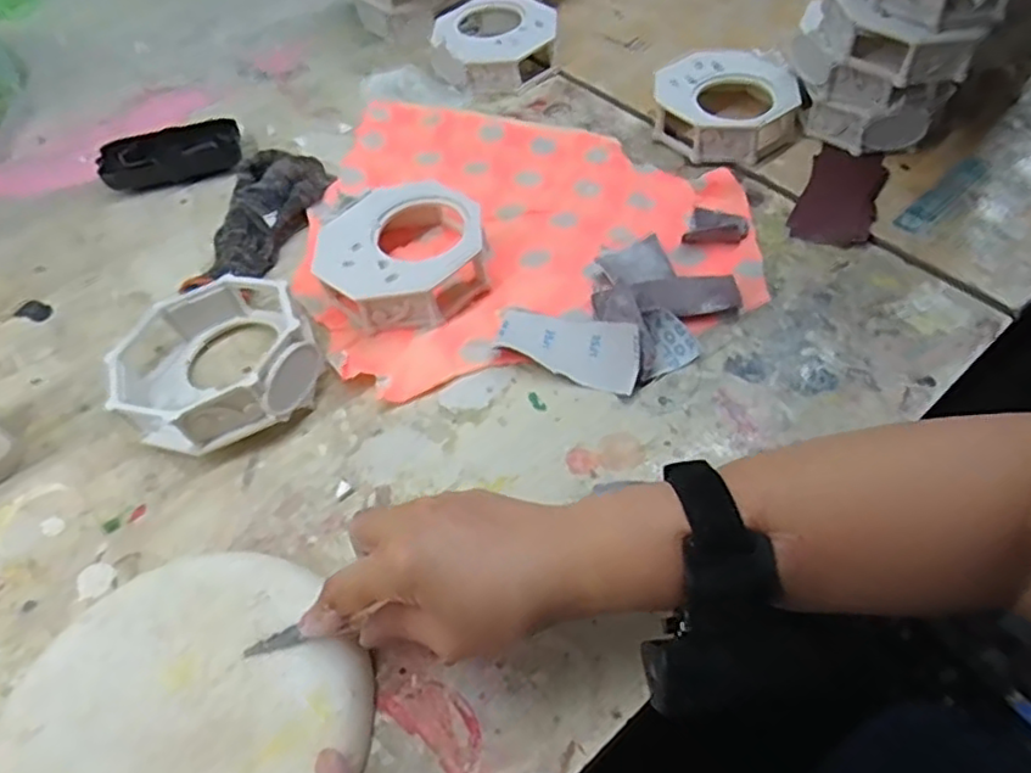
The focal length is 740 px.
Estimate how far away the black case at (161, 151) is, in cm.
62.5
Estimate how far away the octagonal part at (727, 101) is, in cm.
62.3
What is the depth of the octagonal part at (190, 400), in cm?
46.6
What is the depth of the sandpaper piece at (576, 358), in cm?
48.2
